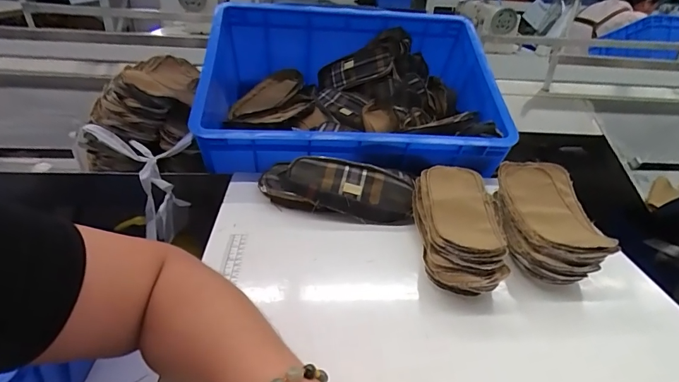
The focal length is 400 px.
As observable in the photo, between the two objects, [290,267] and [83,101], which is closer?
[290,267]

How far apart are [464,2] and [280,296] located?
2.02m

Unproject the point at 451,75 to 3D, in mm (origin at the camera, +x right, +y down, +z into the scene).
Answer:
(255, -264, 906)

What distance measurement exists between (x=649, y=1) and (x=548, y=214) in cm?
231.4

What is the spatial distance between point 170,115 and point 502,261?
0.55 metres

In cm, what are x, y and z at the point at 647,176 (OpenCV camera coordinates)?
(68.1, -3.2, 87.6)

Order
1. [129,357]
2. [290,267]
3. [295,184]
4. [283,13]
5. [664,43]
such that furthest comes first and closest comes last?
[664,43]
[283,13]
[129,357]
[295,184]
[290,267]

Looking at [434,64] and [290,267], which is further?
[434,64]

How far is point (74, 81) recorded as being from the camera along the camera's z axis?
2.893 ft

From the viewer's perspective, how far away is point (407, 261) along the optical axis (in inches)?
19.01

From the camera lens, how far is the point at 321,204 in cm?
54.1

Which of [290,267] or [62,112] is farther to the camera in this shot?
[62,112]

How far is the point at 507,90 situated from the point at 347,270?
77.2 centimetres

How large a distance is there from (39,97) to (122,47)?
205mm

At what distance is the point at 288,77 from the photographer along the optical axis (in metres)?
0.86

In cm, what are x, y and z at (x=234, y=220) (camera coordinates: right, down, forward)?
(-14.0, 4.0, 52.9)

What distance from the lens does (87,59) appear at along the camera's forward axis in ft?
2.95

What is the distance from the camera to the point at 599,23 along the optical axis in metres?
2.04

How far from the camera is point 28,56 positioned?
2.907 feet

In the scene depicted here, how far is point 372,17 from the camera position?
0.81m

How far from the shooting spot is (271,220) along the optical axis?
0.54m

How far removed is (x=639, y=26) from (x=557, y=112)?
890mm

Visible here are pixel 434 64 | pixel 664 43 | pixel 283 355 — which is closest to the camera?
pixel 283 355
